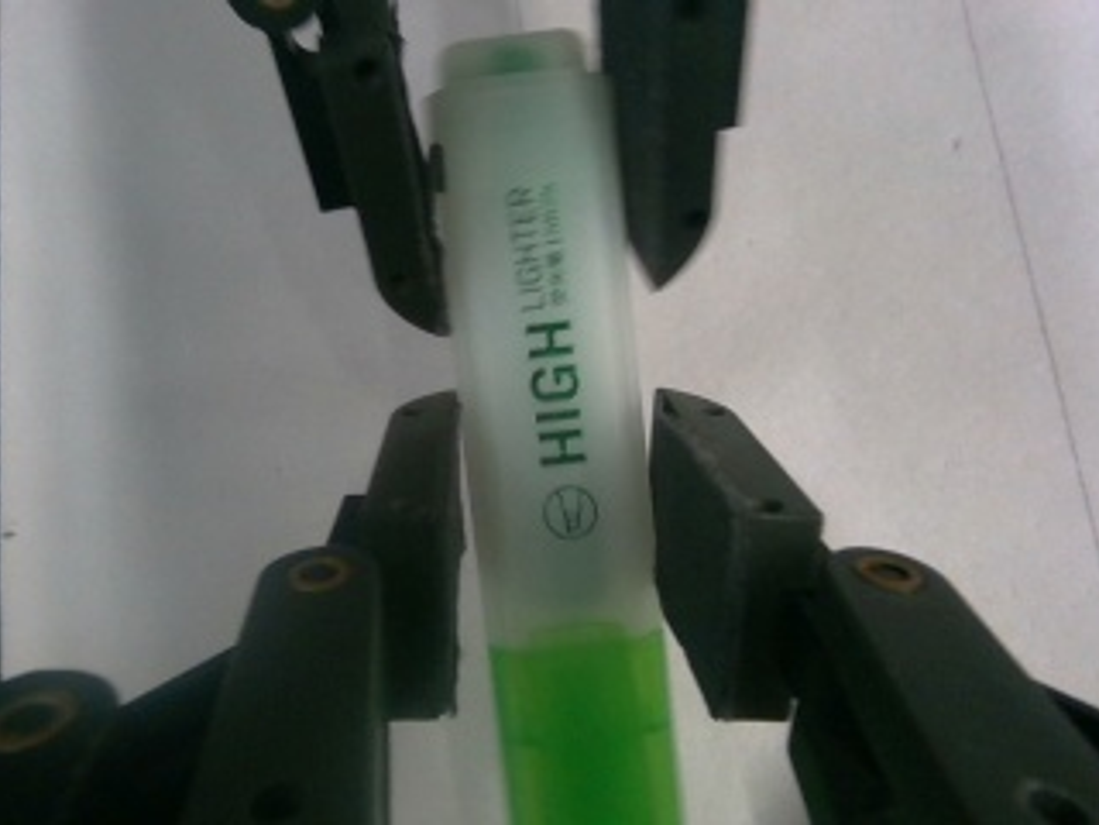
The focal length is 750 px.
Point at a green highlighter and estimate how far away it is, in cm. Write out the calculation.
Location: (530, 204)
Edge pixels: (464, 442), (642, 424)
Size in the image = √((642 - 464)² + (442 - 424)²) = 179 px
Physical size ≈ 2.1 cm
Depth = focal length × physical size / size in the image = 750 × 2.1 / 179 = 8.8 cm
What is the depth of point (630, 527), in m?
0.085
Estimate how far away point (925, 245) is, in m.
0.145
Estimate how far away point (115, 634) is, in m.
0.135
